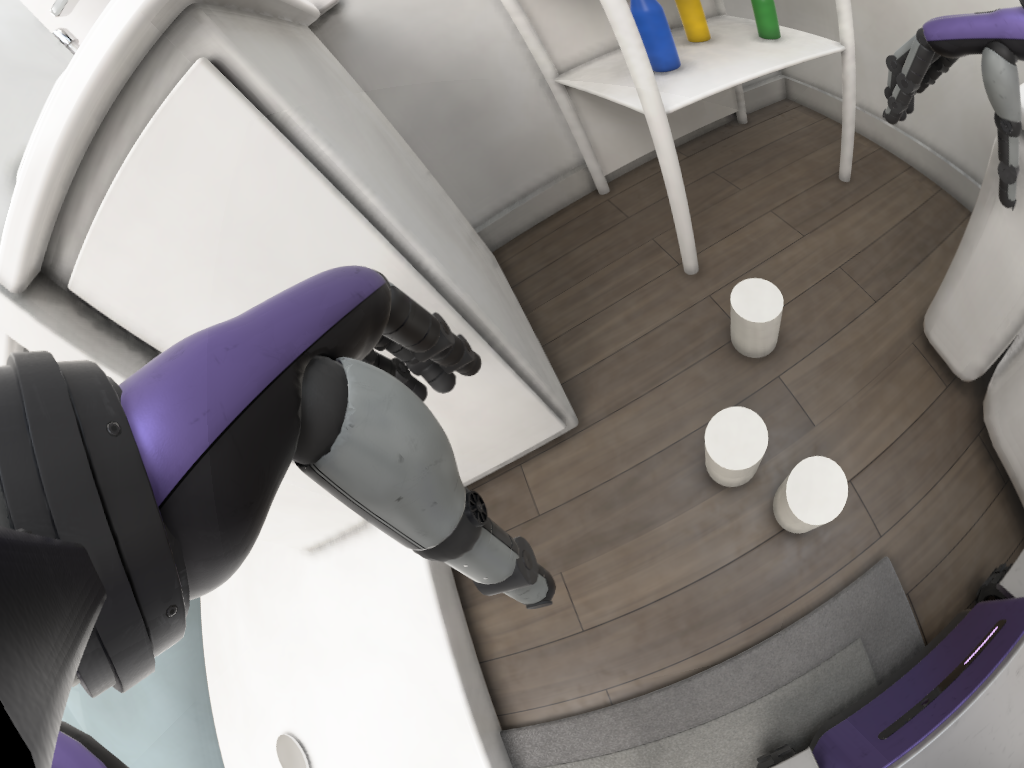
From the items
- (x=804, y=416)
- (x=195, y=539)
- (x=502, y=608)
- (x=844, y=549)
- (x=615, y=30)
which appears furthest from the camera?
(x=502, y=608)

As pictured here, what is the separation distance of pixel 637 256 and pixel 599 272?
10.6 cm

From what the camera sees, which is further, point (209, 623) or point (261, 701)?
point (209, 623)

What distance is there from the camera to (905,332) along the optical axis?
0.493 metres

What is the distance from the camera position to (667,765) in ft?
1.224

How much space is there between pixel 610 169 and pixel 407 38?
26.78 inches

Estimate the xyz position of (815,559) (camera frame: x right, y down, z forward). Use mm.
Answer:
(492, 285, 450)

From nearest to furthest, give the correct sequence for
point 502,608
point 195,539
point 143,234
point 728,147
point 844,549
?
point 195,539 < point 143,234 < point 844,549 < point 502,608 < point 728,147

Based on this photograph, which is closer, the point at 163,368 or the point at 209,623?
the point at 163,368

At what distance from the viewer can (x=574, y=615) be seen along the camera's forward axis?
60.1 cm

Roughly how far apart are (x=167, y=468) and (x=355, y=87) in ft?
2.766

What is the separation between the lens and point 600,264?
37.09 inches

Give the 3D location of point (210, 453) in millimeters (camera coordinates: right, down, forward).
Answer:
(-70, 16, 70)

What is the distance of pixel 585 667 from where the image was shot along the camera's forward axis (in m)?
0.544

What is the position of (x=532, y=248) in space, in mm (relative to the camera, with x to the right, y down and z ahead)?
(60, -397, 1091)

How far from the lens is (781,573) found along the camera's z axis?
47.1 cm

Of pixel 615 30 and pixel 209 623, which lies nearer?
pixel 615 30

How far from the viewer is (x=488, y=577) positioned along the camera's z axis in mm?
183

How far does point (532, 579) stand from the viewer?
0.197 m

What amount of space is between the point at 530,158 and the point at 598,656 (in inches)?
47.50

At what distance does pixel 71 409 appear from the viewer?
41 millimetres

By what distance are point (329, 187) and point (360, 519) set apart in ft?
2.291

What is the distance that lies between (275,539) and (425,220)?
2.552ft
